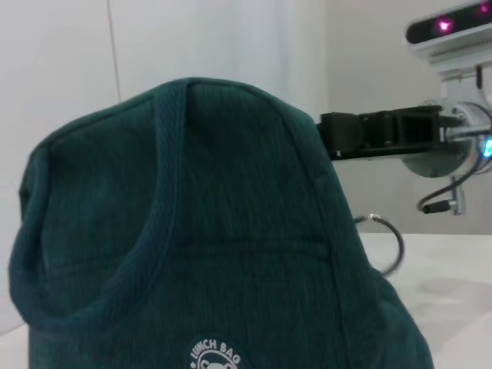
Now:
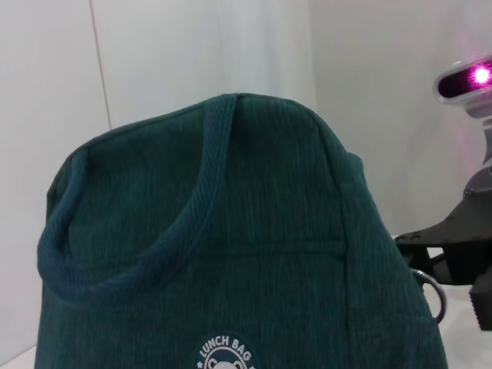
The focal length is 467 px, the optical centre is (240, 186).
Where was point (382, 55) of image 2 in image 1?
[395, 58]
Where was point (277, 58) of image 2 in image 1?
[289, 55]
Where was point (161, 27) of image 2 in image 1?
[176, 18]
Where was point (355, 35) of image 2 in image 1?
[369, 37]
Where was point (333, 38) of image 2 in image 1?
[347, 38]
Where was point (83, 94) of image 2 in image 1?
[96, 79]
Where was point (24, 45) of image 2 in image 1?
[43, 28]
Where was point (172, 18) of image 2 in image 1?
[187, 10]
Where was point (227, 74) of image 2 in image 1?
[239, 68]
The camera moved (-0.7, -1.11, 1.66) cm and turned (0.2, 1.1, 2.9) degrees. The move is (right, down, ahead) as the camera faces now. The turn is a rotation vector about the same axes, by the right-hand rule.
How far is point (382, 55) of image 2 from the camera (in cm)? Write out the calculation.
Match in image 1: (395, 58)
Lens distortion: small
With the camera's turn undone = (395, 58) rotated by (-0.2, -1.1, -2.9) degrees = (378, 53)
Shift in x = 378 − 382 = -4 px, too small to triangulate
Estimated depth ≈ 153.3 cm
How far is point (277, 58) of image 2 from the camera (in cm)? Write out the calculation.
Match in image 1: (289, 55)
Lens distortion: small
With the camera's turn undone = (289, 55) rotated by (-0.2, -1.1, -2.9) degrees = (273, 55)
Shift in x = 273 − 277 = -4 px, too small to triangulate
Estimated depth ≈ 121.5 cm
